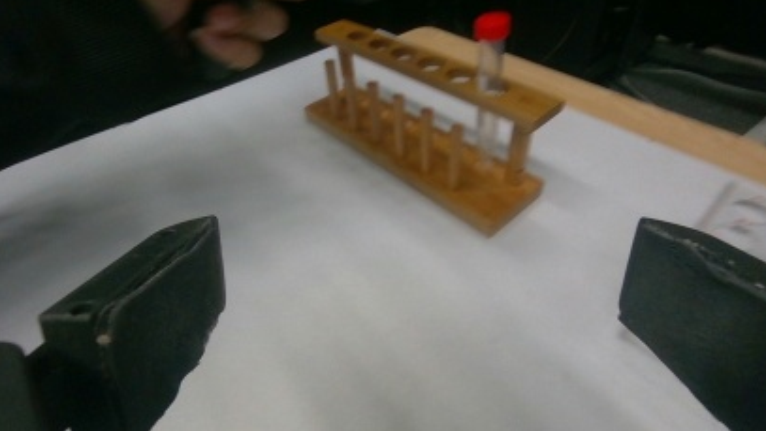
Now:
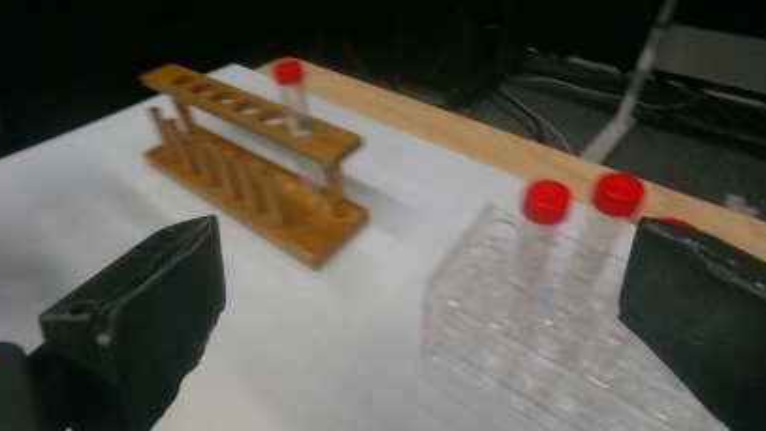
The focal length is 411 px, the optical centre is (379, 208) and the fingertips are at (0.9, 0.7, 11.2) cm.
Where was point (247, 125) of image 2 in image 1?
[434, 81]
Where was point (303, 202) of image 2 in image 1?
[475, 167]
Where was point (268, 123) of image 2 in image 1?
[454, 81]
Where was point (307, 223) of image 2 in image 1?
[482, 188]
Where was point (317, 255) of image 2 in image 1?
[493, 221]
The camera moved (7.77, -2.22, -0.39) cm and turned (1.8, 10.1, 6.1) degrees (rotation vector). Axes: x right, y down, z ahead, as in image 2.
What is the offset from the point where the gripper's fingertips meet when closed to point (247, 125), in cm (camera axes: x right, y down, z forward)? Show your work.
Same point in image 1: (434, 81)
Lens distortion: small
With the camera's turn undone = (434, 81) rotated by (-1.8, -10.1, -6.1) degrees = (348, 94)
Disparity in x = 348 - 247 = 101 px
Pixels from centre = 348 - 379 = -31 px
Depth = (focal length * move right - pixels from centre * move ahead) / disparity = (411 * 7.77 - (-31) * (-0.39)) / 101 = (3193.47 - 12.09) / 101 = 3181.38 / 101 = 31.5 cm
Right of the camera = (x - centre x) * depth / focal length = (247 - 379) * 31.5 / 411 = -10.1 cm
Down from the camera = (y - centre y) * depth / focal length = (125 - 208) * 31.5 / 411 = -6.4 cm
Offset = (right, down, depth) - fingertips = (-10.1, -6.4, 31.5) - (0.9, 0.7, 11.2) = (-11.0, -7.1, 20.3) cm
If I closed now, would that point be between the fingertips? no
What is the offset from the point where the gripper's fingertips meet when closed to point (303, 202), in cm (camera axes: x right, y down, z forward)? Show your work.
Same point in image 1: (475, 167)
Lens distortion: small
With the camera's turn undone = (475, 167) rotated by (-1.8, -10.1, -6.1) degrees = (397, 175)
Disparity in x = 397 - 303 = 94 px
Pixels from centre = 397 - 379 = 18 px
Depth = (focal length * move right - pixels from centre * move ahead) / disparity = (411 * 7.77 - 18 * (-0.39)) / 94 = (3193.47 - (-7.02)) / 94 = 3200.49 / 94 = 34.0 cm
Right of the camera = (x - centre x) * depth / focal length = (303 - 379) * 34.0 / 411 = -6.3 cm
Down from the camera = (y - centre y) * depth / focal length = (202 - 208) * 34.0 / 411 = -0.5 cm
Offset = (right, down, depth) - fingertips = (-6.3, -0.5, 34.0) - (0.9, 0.7, 11.2) = (-7.2, -1.2, 22.8) cm
If I closed now, would that point be between the fingertips? no
